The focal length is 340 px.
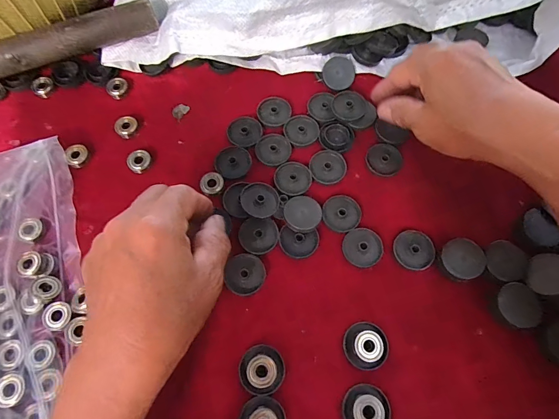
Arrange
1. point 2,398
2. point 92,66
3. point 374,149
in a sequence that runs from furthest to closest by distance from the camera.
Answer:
point 92,66
point 374,149
point 2,398

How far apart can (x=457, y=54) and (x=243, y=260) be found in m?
0.213

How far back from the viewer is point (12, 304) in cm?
26.2

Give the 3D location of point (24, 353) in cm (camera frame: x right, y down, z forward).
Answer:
(-18.9, 10.7, 25.1)

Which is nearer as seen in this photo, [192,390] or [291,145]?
[192,390]

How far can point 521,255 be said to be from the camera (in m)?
0.274

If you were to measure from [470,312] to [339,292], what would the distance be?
0.334ft

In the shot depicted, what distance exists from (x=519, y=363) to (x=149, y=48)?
0.425m

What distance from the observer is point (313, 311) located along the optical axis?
27.2 cm

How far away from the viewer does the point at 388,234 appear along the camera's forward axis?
0.292 metres

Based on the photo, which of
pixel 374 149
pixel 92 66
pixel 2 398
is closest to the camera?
pixel 2 398

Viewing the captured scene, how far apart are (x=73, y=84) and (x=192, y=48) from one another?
132 mm

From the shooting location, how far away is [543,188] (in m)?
0.202

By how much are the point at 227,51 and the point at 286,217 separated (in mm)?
175

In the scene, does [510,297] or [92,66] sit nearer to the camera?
[510,297]

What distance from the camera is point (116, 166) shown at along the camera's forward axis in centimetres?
31.9

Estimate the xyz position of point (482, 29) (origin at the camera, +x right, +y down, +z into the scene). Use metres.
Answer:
(0.220, -0.196, 0.367)

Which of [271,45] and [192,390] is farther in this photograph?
[271,45]

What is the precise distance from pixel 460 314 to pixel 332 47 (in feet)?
0.889

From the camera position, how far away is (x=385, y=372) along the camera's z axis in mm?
257

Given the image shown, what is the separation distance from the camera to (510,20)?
37.4 cm

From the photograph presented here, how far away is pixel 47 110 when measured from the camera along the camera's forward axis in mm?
343

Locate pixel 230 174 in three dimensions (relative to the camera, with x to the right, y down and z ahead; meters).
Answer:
(-0.044, -0.032, 0.310)
